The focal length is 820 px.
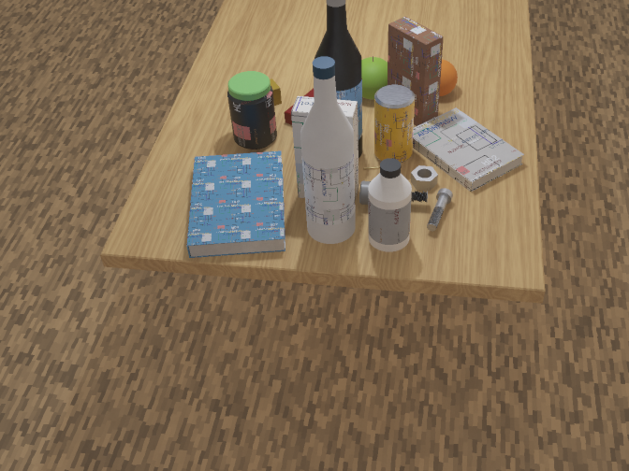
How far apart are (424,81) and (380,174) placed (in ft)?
0.951

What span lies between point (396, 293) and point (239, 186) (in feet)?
2.877

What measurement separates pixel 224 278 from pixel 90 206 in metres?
0.520

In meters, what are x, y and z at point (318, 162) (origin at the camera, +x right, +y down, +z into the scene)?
(0.006, -0.104, 1.155)

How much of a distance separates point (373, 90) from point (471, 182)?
0.289m

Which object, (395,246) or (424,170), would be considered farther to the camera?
(424,170)

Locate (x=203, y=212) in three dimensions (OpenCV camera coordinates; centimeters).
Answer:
(-17.4, -3.6, 129.0)

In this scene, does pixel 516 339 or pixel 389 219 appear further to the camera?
pixel 516 339

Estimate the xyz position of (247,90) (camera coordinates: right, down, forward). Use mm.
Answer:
(-112, -243, 1368)

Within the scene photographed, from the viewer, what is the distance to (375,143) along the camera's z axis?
1390 mm

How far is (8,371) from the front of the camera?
6.533ft

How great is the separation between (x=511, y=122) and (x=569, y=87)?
140.2cm

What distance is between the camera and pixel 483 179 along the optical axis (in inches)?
52.79

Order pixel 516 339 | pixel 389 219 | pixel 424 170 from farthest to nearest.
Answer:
pixel 516 339 > pixel 424 170 > pixel 389 219

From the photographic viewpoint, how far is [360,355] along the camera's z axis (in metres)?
1.972

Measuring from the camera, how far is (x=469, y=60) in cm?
162.1

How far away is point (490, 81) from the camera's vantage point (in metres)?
1.563

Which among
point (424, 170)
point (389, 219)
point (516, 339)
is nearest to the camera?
point (389, 219)

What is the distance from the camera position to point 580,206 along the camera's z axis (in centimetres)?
231.2

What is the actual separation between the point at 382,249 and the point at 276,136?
33.6 centimetres

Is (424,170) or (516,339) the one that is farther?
(516,339)

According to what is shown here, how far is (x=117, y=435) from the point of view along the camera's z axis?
1846mm

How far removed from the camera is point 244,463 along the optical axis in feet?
5.835
